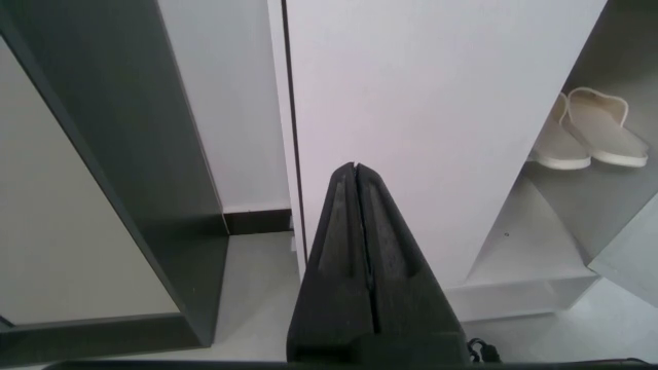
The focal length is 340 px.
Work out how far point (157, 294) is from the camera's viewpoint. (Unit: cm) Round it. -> Roughly 44 centimeters.
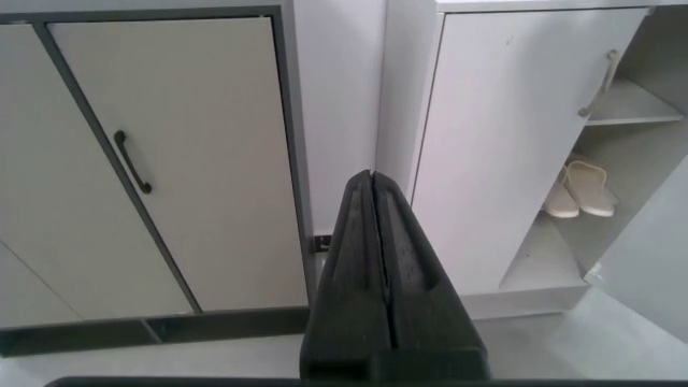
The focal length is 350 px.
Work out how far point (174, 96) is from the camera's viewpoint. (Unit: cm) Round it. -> Roughly 41 centimeters.
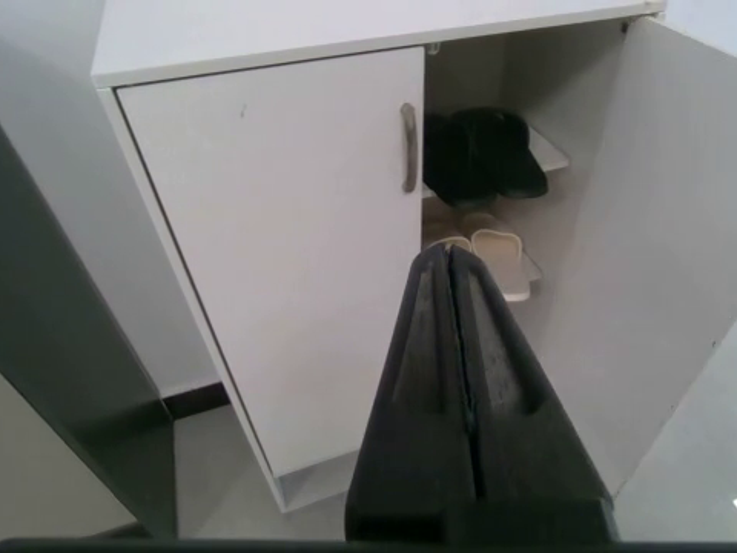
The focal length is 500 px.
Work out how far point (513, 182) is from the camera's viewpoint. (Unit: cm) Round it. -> Roughly 59 centimeters.
